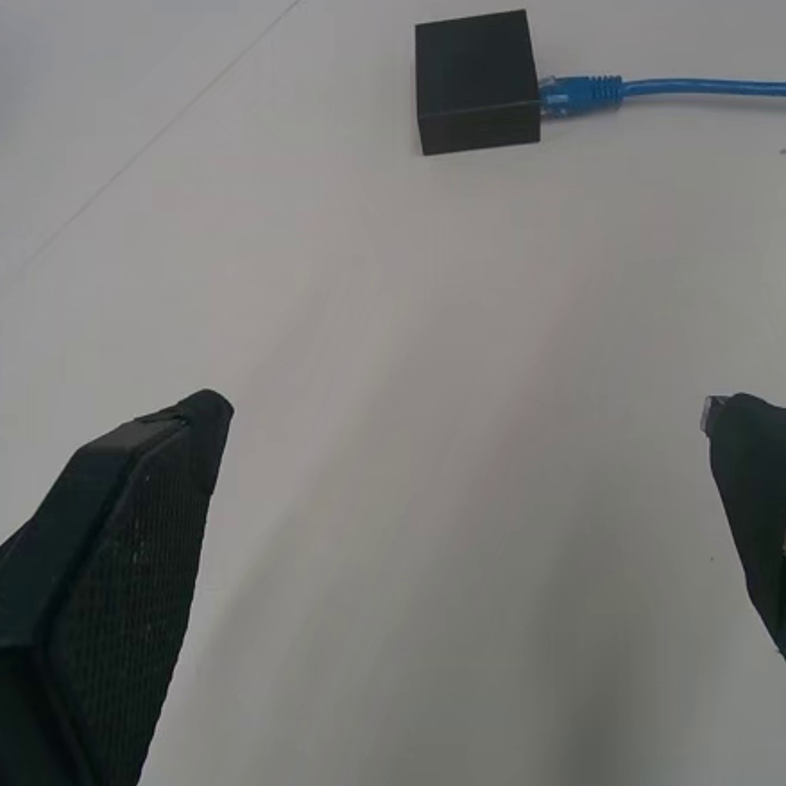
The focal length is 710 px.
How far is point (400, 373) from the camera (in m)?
0.21
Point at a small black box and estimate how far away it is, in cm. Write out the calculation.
Position in the image: (478, 101)
Edge pixels: (418, 89), (535, 75)
Size in the image = sqrt((535 - 418)**2 + (89 - 75)**2) = 118 px
Real size ~ 4.1 cm
Distance from the camera = focal length * real size / size in the image = 710 * 4.1 / 118 = 24.7 cm
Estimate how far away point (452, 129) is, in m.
0.25
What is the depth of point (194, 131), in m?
0.29
